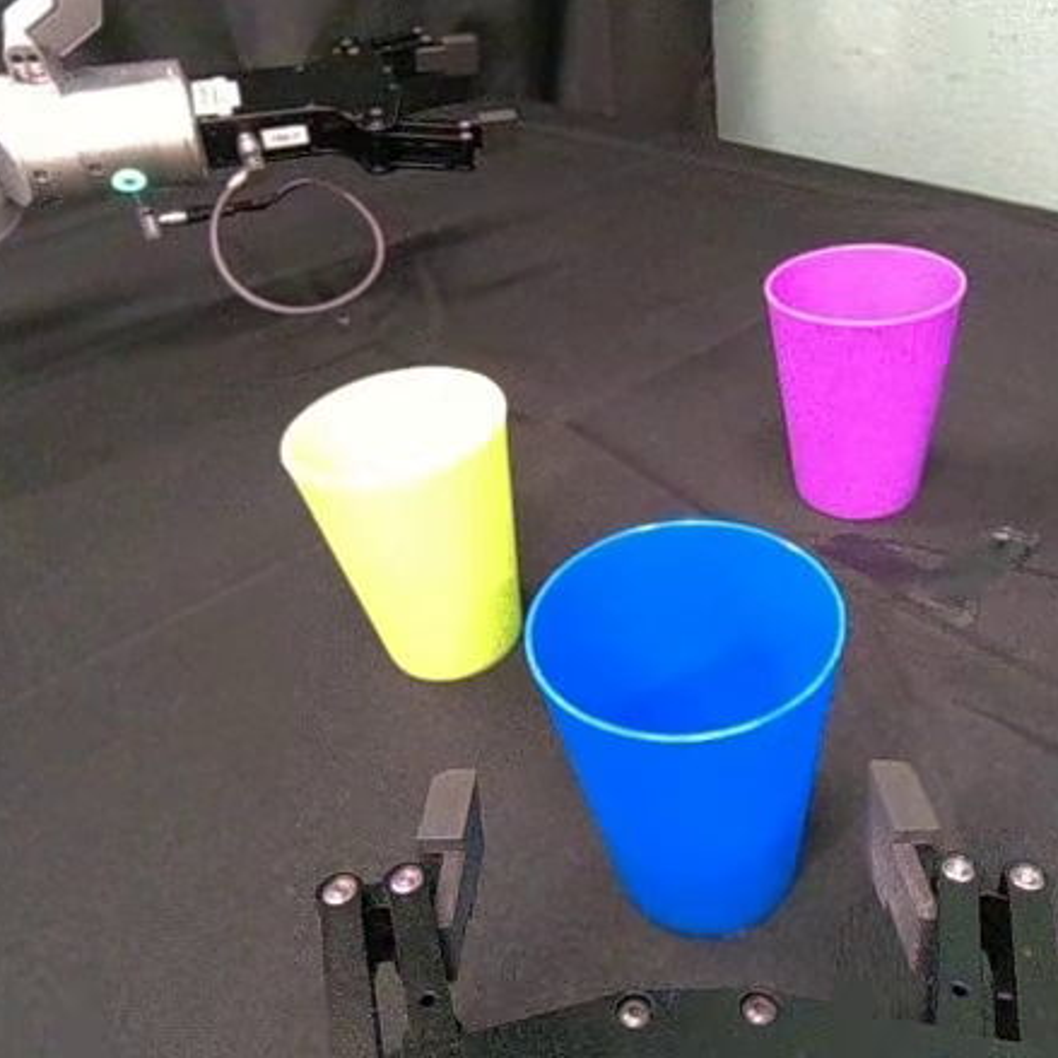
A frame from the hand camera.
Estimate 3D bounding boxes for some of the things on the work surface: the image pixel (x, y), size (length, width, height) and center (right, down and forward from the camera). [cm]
blue cup: [685, 671], [6.2, 6.2, 8.1], [3.7, 5.0, 21.5] cm

